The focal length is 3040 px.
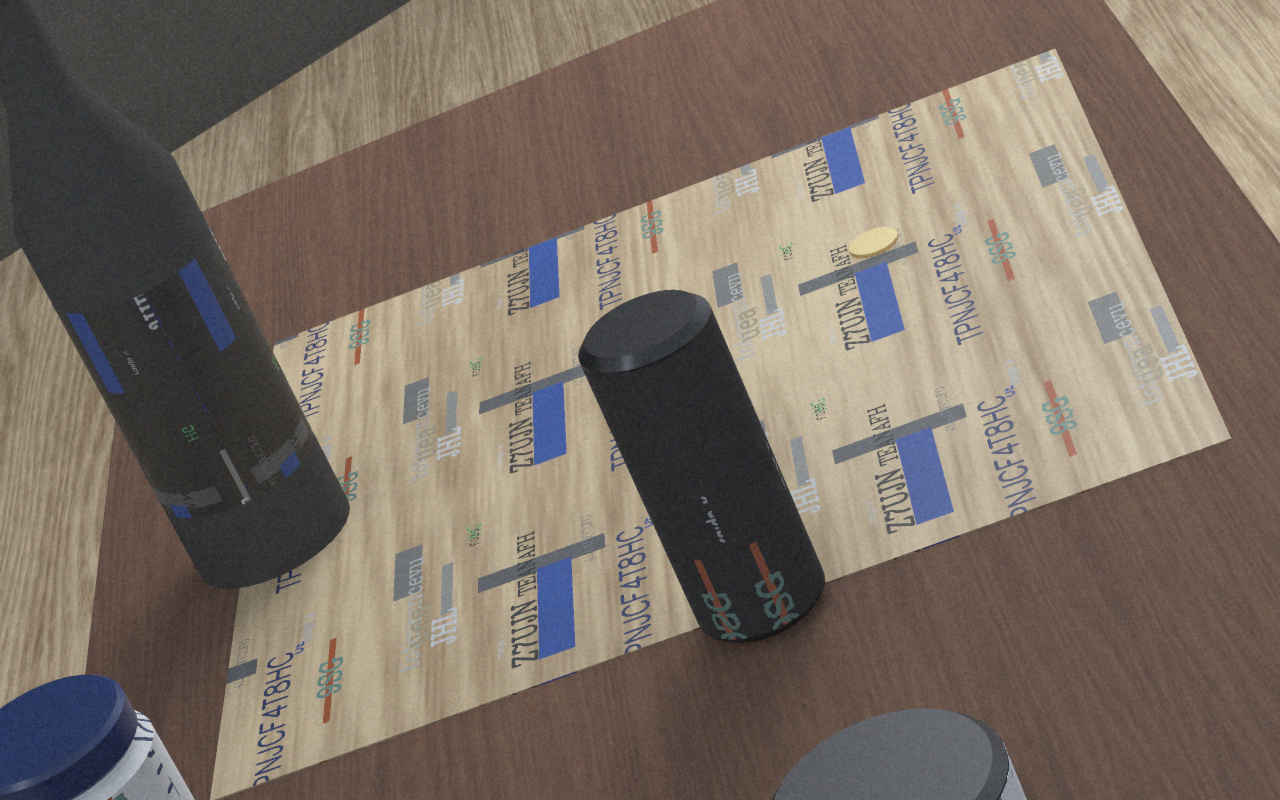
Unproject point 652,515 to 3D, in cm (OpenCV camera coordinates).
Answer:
(0.5, 4.4, 115.3)

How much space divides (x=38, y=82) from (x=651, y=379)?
32.9 cm

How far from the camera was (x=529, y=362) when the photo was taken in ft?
4.76

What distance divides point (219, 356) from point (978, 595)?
370 mm

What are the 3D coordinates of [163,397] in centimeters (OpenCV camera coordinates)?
(-20.7, -0.1, 131.8)

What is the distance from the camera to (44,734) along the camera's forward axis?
3.575ft

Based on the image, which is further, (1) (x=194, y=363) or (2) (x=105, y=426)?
(2) (x=105, y=426)

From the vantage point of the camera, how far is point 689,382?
1.11 meters

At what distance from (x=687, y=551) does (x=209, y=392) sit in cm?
27.4

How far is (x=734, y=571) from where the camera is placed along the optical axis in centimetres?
114.9

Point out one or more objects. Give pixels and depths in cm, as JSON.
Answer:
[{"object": "can", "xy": [702, 465], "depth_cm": 112.7}]

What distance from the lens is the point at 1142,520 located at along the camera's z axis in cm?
114.1

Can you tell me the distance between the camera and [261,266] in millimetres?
1683

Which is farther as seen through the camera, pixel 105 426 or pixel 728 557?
pixel 105 426

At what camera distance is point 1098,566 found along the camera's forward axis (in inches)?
44.34

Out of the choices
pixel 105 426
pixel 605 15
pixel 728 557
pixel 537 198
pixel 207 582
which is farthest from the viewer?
pixel 605 15

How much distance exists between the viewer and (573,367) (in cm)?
142.9

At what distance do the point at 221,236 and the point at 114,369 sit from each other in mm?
436
